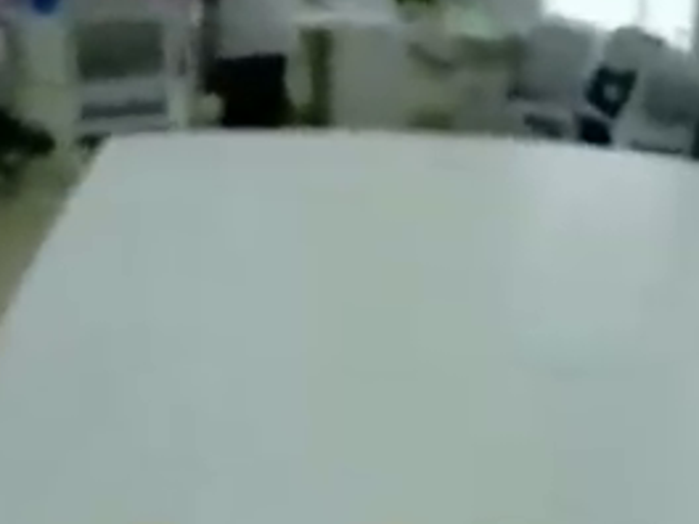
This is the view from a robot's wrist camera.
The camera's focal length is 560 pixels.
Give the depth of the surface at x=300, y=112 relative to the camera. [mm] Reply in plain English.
The surface at x=300, y=112 has a depth from the camera of 3207 mm.
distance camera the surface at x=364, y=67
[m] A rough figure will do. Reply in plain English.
The camera sees the surface at x=364, y=67 at a depth of 2.94 m.
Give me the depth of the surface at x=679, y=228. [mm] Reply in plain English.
From where the picture was taken, the surface at x=679, y=228 is about 750 mm away.
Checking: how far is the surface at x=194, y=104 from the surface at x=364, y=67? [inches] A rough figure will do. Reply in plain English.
The segment joining the surface at x=194, y=104 and the surface at x=364, y=67 has a length of 41 in.
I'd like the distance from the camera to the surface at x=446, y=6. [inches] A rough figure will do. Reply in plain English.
Measured from the camera, the surface at x=446, y=6 is 128 in away.
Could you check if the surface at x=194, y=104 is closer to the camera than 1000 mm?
no
